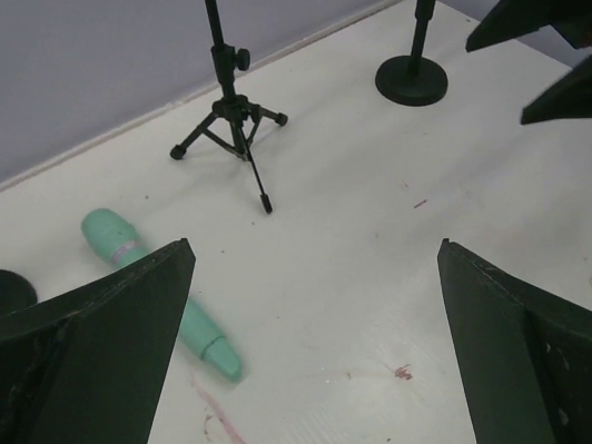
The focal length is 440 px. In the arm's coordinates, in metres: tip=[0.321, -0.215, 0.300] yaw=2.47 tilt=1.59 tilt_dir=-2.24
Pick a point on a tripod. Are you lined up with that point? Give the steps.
Tripod: pixel (235, 109)
Going straight down, the gripper lands at: (323, 441)
Gap right in the image ≈ -0.099 m
Gap up in the image ≈ 0.307 m
Image right, in the arm's axes = (cos(yaw), sin(yaw)) = (cos(2.47), sin(2.47)) = (-0.783, 0.622)
Image up, in the arm's axes = (-sin(yaw), cos(yaw)) = (-0.622, -0.783)
Move = gap right × image right + gap up × image up = -0.099 × (-0.783, 0.622) + 0.307 × (-0.622, -0.783) = (-0.113, -0.302) m
Goal = tip + move = (0.321, -0.215) + (-0.113, -0.302) = (0.208, -0.517) m
Distance to move = √((-0.113)² + (-0.302)²) = 0.322 m
Lined up (within 0.02 m)? 0.322 ≥ 0.02, so no
